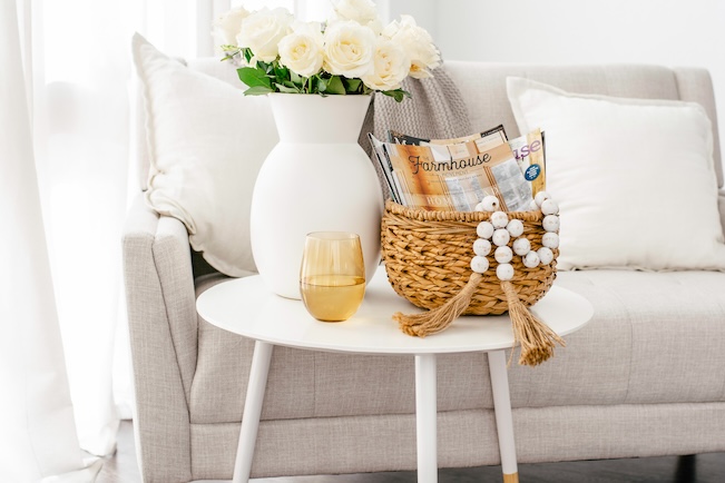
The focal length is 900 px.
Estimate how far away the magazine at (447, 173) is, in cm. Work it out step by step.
Endpoints: (380, 167), (545, 167)
Actual size ≈ 24.7 cm
Size in pixels = 545 - 380 = 165 px
Distance from the camera = focal length * actual size / size in pixels = 900 * 24.7 / 165 = 134.7 cm
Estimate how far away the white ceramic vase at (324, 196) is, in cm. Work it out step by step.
Endpoints: (301, 94), (297, 300)
Actual size ≈ 30.0 cm
Size in pixels = sqrt((301 - 297)^2 + (300 - 94)^2) = 206 px
Distance from the camera = focal length * actual size / size in pixels = 900 * 30.0 / 206 = 131.1 cm
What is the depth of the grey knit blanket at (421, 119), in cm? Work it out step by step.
Endpoints: (367, 153), (464, 102)
Actual size ≈ 24.1 cm
Size in pixels = sqrt((464 - 367)^2 + (153 - 102)^2) = 110 px
Distance from the camera = focal length * actual size / size in pixels = 900 * 24.1 / 110 = 197.2 cm
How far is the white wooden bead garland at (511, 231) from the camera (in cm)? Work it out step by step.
Endpoints: (497, 199), (498, 279)
Actual size ≈ 10.5 cm
Size in pixels = sqrt((498 - 497)^2 + (279 - 199)^2) = 80 px
Distance from the camera = focal length * actual size / size in pixels = 900 * 10.5 / 80 = 118.1 cm
